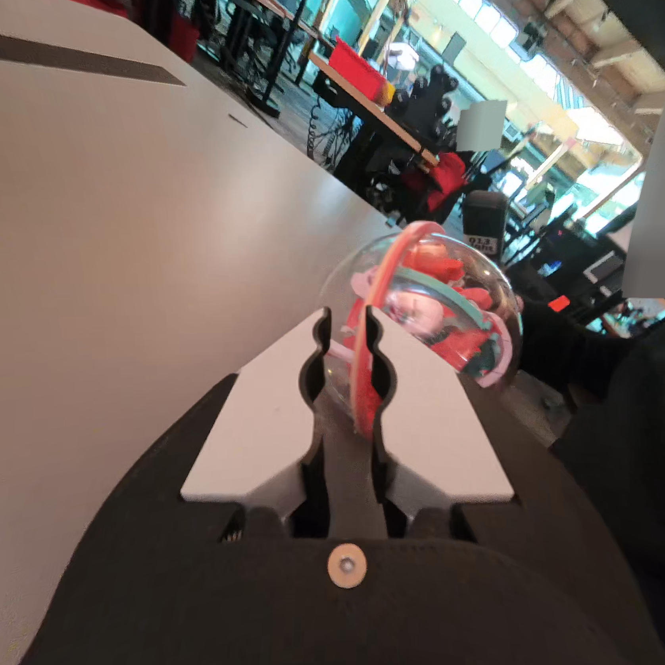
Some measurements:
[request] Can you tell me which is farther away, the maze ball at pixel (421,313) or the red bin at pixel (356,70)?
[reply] The red bin
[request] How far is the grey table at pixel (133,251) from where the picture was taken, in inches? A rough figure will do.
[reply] 11 in
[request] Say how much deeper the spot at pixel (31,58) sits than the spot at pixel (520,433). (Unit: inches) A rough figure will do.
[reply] 12 in
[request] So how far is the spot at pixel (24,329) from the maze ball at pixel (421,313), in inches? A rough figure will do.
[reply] 9 in
